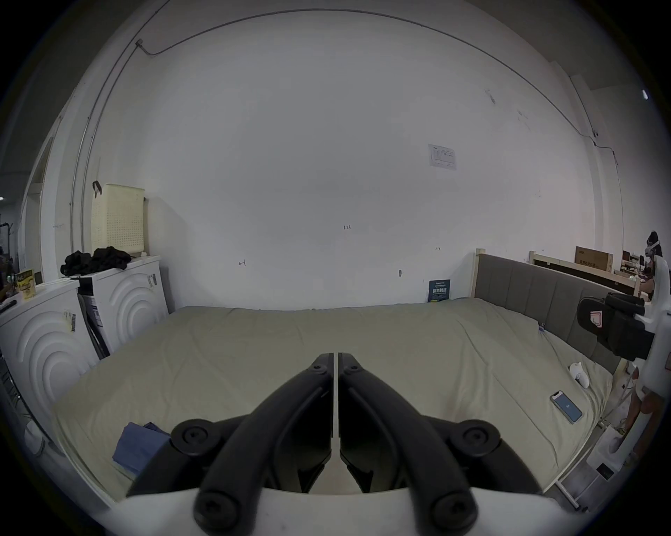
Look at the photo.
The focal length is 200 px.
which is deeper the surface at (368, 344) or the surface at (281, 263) The surface at (281, 263)
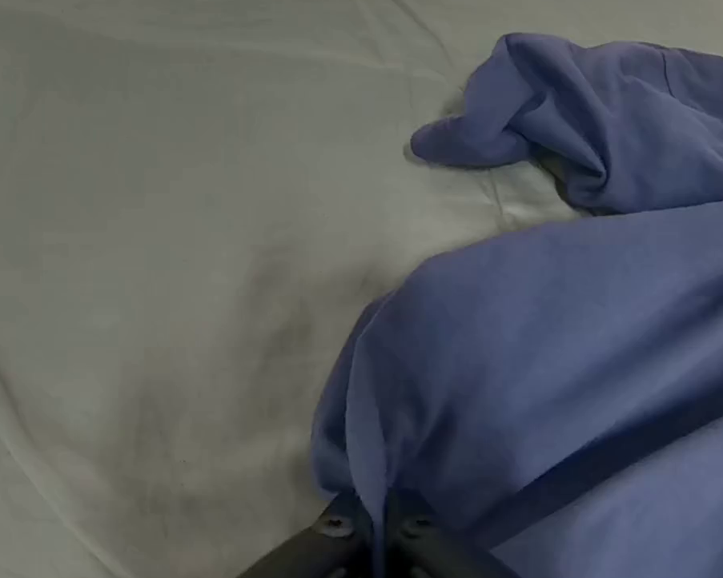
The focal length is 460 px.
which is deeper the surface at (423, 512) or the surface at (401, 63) The surface at (401, 63)
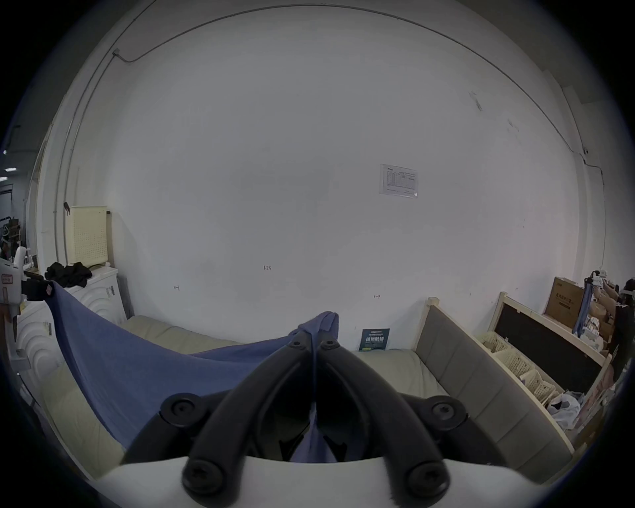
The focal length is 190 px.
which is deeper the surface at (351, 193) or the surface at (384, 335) The surface at (384, 335)
